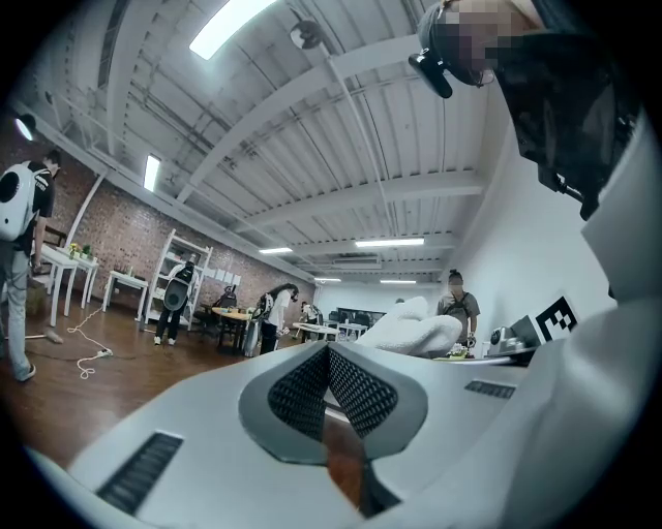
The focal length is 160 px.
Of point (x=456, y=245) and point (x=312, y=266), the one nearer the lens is point (x=456, y=245).
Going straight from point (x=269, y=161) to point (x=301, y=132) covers 2 ft.
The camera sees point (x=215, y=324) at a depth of 9 ft.
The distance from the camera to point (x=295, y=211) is 9 ft.
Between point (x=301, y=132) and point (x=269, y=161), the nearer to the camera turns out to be point (x=301, y=132).
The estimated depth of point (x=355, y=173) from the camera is 7 ft.
